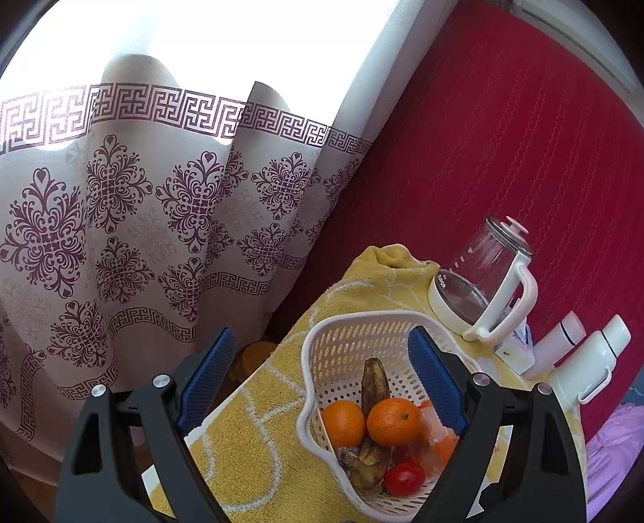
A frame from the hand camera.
**Is the patterned curtain at pixel column 120, row 225 less than 0.48 m out from the lens? Answer yes or no.**
yes

**Tell me the distance from the viewpoint to pixel column 283, row 399. Use a full sentence.**
The distance from the camera to pixel column 283, row 399 is 0.186 m.

**Tell me the distance from the viewpoint to the dark banana at pixel column 375, row 386. Use a full sentence.**
The dark banana at pixel column 375, row 386 is at a depth of 0.189 m.

**From this vantage point, how far off is the white perforated basket at pixel column 354, row 330? Use a full sentence.**
The white perforated basket at pixel column 354, row 330 has a depth from the camera of 0.211 m.

**Please compute the straight-line distance between the white perforated basket at pixel column 354, row 330 and pixel column 265, row 60. Use a full sentence.**
The Euclidean distance from the white perforated basket at pixel column 354, row 330 to pixel column 265, row 60 measures 0.445 m.

**For this image, determine the depth of pixel column 320, row 473. Use a full sentence.**
Pixel column 320, row 473 appears at a camera distance of 0.142 m.

**Verify: pixel column 135, row 222 has smaller depth from the camera than pixel column 127, row 290. Answer yes or no.**
yes

